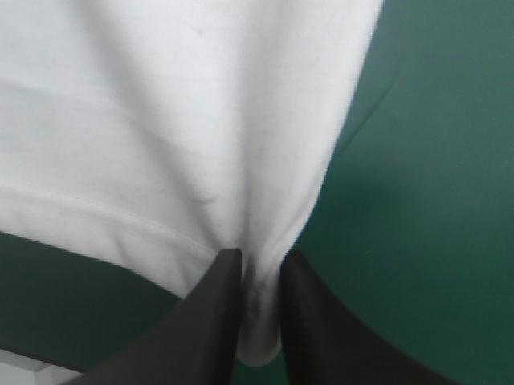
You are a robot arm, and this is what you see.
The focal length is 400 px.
I'm teleoperating. How do I nudge the gripper in its own frame to get to the white cloth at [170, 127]?
(A) left by 30 millimeters; down by 40 millimeters; forward by 28 millimeters (B) left by 30 millimeters; up by 40 millimeters; forward by 28 millimeters (C) right by 30 millimeters; up by 40 millimeters; forward by 28 millimeters (D) right by 30 millimeters; down by 40 millimeters; forward by 28 millimeters
B
